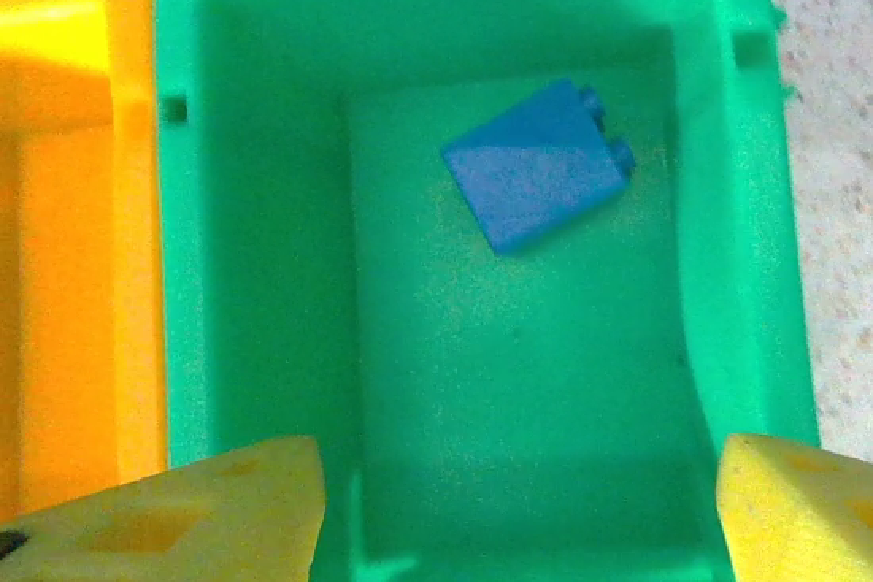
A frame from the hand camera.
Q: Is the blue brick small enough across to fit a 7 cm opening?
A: Yes
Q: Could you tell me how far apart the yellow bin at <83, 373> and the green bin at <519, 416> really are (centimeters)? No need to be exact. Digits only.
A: 15
